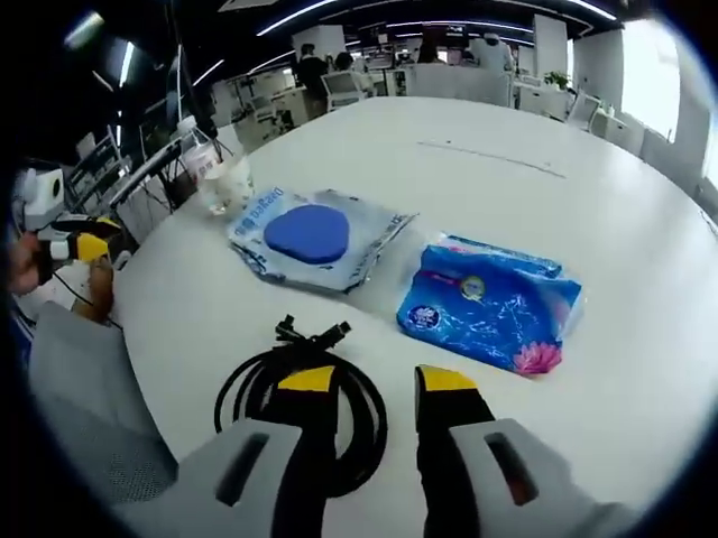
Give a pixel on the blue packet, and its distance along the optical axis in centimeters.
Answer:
(494,303), 15.2 centimeters

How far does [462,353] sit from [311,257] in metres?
0.15

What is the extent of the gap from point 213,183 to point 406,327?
0.28 meters

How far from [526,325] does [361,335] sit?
0.12 metres

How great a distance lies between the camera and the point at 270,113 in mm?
3559

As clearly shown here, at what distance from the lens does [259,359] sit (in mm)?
149

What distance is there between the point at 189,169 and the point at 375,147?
329 mm

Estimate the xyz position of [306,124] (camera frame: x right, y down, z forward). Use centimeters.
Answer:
(-20.3, -45.0, 66.5)

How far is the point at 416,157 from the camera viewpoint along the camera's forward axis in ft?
1.17

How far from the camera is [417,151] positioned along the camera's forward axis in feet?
1.22

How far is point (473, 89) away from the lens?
76.1 cm

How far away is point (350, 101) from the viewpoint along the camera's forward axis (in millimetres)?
2311

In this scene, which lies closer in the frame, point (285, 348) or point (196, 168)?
point (285, 348)

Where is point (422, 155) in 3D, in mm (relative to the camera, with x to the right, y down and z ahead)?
(89, -178, 359)

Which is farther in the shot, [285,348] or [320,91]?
[320,91]

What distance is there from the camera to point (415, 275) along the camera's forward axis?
17.7 cm

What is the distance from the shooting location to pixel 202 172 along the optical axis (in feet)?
0.90

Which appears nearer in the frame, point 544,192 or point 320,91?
point 544,192
